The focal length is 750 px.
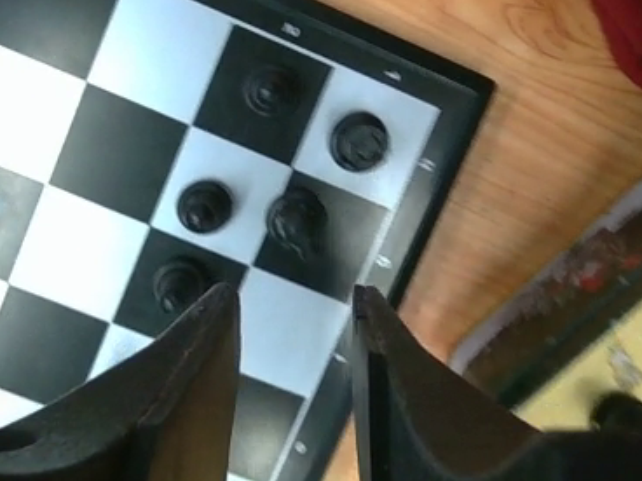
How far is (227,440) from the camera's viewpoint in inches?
4.91

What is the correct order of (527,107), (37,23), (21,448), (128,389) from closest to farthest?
(21,448), (128,389), (37,23), (527,107)

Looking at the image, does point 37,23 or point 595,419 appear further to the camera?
point 595,419

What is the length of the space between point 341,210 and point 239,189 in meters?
0.030

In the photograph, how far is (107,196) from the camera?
216 millimetres

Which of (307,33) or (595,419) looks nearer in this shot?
(307,33)

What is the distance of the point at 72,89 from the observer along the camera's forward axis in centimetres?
21.0

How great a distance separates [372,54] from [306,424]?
0.113 meters

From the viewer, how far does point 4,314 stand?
221 millimetres

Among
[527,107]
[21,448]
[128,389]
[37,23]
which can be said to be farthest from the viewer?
[527,107]

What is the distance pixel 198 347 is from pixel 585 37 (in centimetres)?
18.0

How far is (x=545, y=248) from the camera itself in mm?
245

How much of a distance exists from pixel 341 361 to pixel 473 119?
8.3cm

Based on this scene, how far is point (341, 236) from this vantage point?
22.3cm

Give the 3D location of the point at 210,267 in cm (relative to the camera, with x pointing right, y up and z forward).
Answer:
(-3.3, -0.8, 22.3)

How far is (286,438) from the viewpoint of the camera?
235mm

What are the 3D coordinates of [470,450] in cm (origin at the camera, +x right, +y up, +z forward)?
(1.4, -2.0, 7.2)

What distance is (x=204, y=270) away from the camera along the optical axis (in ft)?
0.727

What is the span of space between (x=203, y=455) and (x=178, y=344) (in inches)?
0.66

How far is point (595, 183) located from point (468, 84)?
0.059 m

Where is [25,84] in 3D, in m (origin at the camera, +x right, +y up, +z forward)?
(-0.083, 0.044, 0.209)

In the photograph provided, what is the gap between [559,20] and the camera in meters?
0.231

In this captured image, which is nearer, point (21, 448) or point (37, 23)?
point (21, 448)
